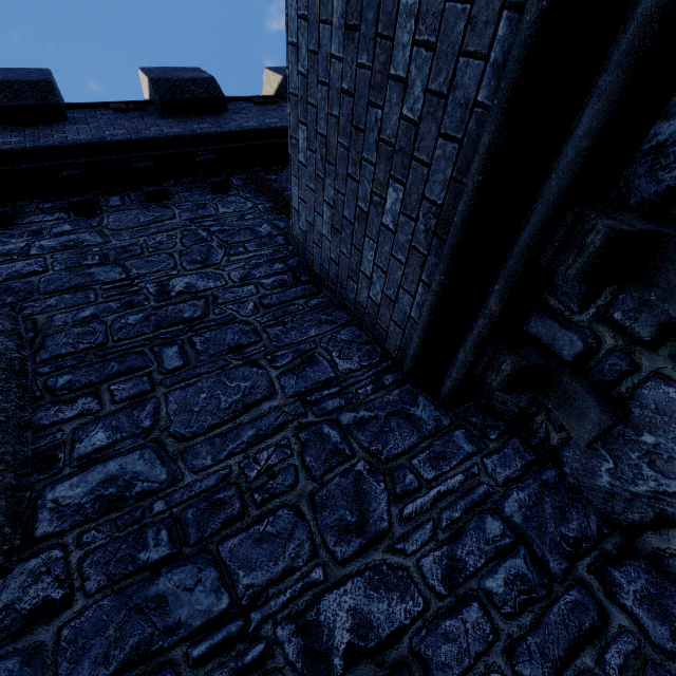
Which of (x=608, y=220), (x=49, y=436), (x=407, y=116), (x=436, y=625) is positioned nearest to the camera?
(x=608, y=220)

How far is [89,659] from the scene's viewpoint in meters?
1.78

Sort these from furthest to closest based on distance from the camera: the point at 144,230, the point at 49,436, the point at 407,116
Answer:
the point at 144,230, the point at 49,436, the point at 407,116

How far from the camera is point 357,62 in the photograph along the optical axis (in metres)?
2.42

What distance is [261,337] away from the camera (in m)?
3.48

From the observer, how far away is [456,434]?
9.42 ft

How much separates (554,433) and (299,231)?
340 cm

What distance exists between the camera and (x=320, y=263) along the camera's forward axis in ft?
13.2

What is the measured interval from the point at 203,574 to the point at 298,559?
0.58m

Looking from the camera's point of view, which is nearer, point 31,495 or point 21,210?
point 31,495

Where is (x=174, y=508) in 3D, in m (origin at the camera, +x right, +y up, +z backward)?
(-1.12, -1.17, -2.31)

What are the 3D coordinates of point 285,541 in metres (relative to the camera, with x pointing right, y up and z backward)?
(-0.34, -1.34, -2.23)

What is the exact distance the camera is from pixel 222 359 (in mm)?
3242

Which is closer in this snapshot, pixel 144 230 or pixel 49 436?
pixel 49 436

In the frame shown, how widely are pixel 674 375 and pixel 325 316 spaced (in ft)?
9.18

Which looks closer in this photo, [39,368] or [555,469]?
[555,469]

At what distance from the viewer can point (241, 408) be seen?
2891mm

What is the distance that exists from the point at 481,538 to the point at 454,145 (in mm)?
2550

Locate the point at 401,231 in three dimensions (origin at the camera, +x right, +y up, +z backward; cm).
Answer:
(49, 82, -262)

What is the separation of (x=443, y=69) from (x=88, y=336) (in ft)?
12.0

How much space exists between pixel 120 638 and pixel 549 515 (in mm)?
2821

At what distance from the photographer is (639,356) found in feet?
6.47

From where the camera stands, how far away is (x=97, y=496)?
233 centimetres
